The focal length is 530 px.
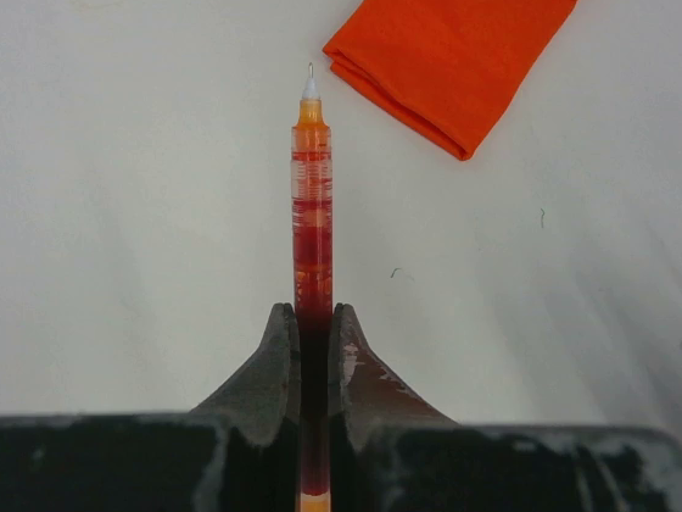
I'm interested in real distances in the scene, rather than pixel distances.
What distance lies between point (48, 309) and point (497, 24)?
17.04 inches

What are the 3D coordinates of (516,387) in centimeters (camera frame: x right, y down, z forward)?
(12.7, 9.5, 38.6)

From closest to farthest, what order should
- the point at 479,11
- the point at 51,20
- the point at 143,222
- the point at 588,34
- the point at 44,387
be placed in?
the point at 44,387
the point at 143,222
the point at 51,20
the point at 479,11
the point at 588,34

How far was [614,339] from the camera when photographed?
1.343 feet

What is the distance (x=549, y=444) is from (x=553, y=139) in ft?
1.54

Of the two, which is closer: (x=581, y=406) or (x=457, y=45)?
(x=581, y=406)

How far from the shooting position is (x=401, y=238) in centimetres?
40.8

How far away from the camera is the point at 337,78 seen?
0.45 metres

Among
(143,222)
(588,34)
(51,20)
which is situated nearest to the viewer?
(143,222)

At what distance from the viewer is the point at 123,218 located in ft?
1.25

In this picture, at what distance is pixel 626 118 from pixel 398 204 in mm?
236

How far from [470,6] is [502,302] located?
26.6cm

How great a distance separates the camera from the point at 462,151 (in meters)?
0.43

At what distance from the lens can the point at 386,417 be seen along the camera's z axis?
0.07 meters

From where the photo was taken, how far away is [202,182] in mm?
398

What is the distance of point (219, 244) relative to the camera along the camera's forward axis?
1.264 ft

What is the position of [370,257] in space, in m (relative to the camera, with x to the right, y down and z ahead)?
(0.022, 0.001, 0.400)

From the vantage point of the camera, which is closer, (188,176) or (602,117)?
(188,176)

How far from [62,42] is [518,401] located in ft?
1.48

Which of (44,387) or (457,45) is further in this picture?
(457,45)

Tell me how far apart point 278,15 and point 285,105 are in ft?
0.30

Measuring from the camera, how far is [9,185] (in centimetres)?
37.4

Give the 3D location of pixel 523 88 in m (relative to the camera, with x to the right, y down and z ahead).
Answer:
(0.162, -0.150, 0.471)
